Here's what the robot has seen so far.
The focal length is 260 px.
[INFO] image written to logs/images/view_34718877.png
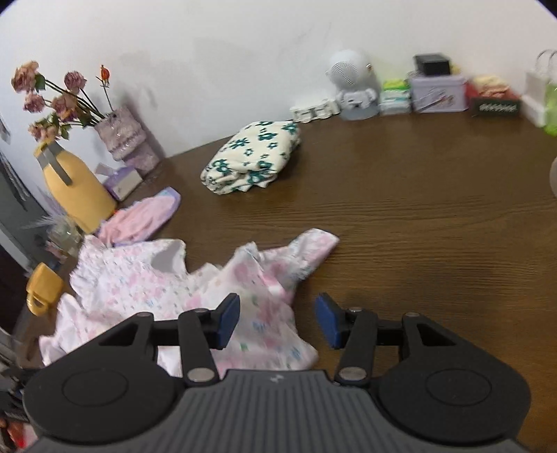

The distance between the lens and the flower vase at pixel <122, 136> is 640 mm.
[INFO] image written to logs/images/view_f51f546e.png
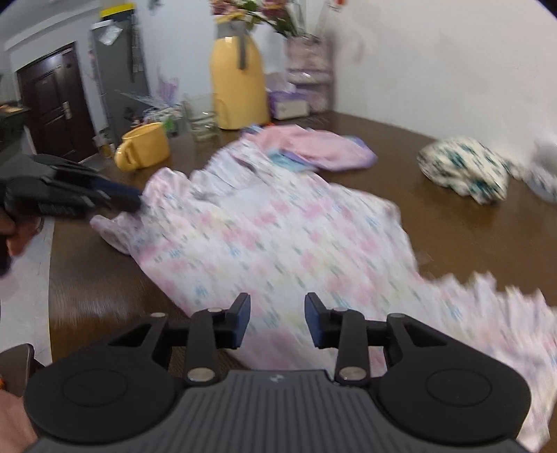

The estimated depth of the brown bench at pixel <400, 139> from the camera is 509 mm.
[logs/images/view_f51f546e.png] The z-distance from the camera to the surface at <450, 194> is 322 mm.
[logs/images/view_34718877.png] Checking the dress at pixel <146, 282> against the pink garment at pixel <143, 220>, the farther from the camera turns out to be the pink garment.
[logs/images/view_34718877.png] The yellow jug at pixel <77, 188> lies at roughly 546 mm from the camera.
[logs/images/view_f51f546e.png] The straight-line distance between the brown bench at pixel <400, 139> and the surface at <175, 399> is 605 mm.
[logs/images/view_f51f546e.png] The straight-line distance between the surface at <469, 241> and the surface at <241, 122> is 565 mm.
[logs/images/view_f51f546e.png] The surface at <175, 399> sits 46 mm from the camera.
